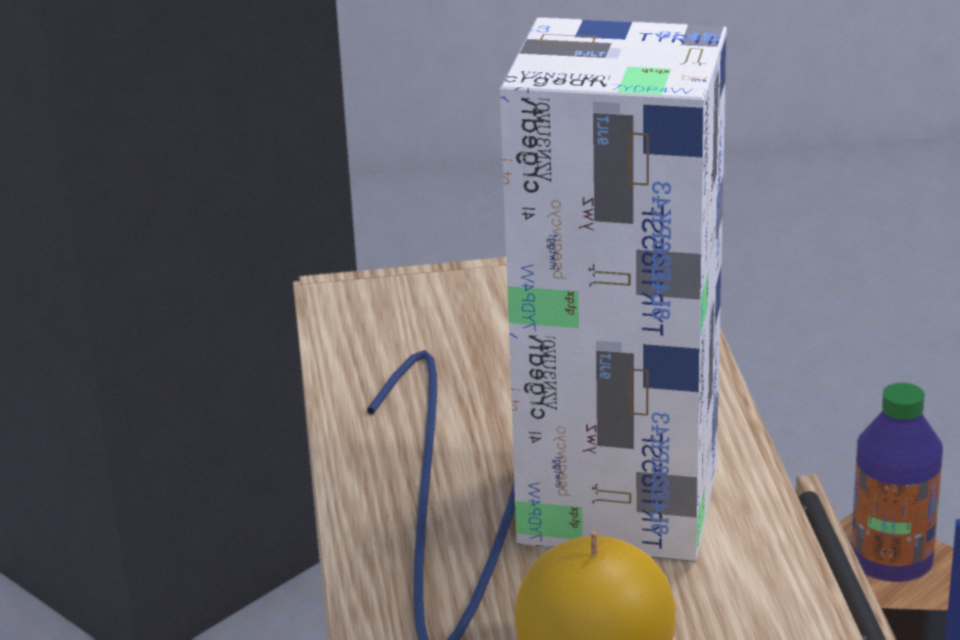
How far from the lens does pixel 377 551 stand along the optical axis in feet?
2.926

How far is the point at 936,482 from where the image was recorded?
5.027ft

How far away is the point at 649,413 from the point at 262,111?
1.944m

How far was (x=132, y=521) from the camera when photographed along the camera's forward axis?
2.806 metres

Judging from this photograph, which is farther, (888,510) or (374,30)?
(374,30)

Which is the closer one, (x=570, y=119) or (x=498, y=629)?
(x=570, y=119)

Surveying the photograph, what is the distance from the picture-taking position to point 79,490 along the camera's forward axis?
2.829 metres

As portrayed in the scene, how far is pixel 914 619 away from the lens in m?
1.510

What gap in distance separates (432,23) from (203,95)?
1.516 m

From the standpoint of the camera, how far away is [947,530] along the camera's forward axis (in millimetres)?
3129

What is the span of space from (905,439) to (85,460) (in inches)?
59.87

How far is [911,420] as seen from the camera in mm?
1513

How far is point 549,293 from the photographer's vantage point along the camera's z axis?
82.6 centimetres

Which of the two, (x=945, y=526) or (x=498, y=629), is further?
(x=945, y=526)

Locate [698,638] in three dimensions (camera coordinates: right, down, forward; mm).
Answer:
(87, 127, 833)

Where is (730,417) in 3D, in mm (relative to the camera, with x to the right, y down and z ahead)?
(116, 45, 972)

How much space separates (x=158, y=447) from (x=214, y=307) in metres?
0.202
